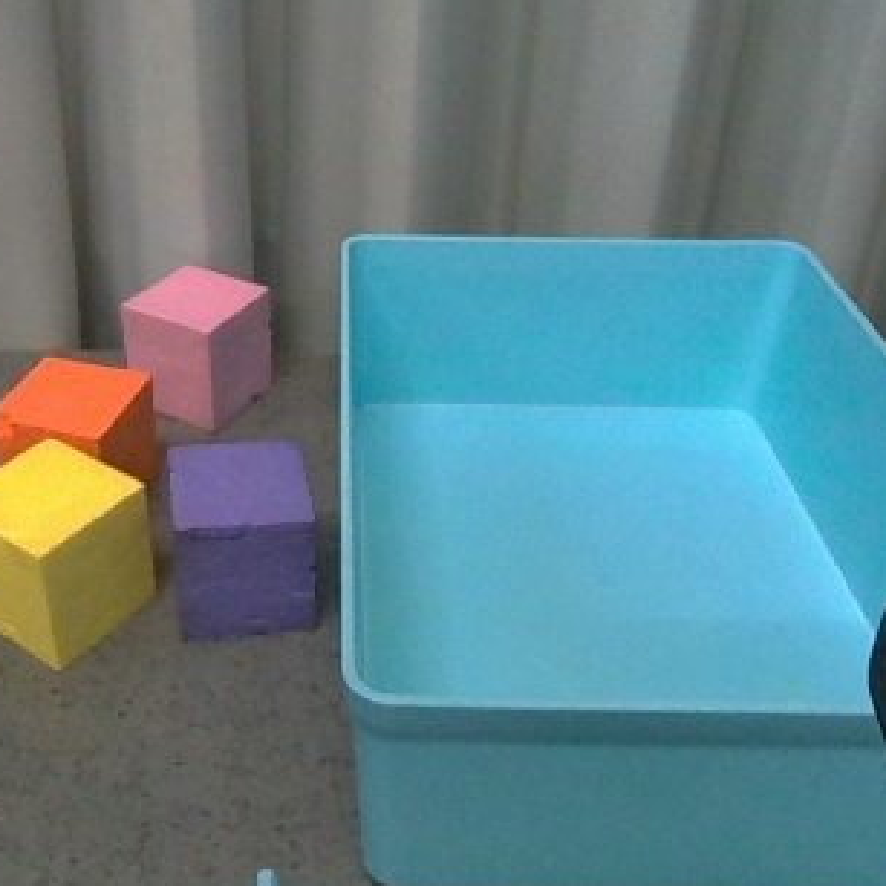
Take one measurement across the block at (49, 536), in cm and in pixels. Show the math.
True span ~ 8.3 cm
Endpoints: (2, 466), (111, 630)
Span in pixels = sqrt((111 - 2)**2 + (630 - 466)**2) = 197 px
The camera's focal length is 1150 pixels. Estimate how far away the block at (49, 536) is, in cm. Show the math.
Distance from the camera = focal length * true span / span in pixels = 1150 * 8.3 / 197 = 48.5 cm
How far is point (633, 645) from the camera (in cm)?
48.2
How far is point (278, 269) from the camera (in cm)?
72.7
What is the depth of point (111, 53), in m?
0.646
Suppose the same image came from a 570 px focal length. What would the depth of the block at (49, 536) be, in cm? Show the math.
Distance from the camera = focal length * true span / span in pixels = 570 * 8.3 / 197 = 24.0 cm
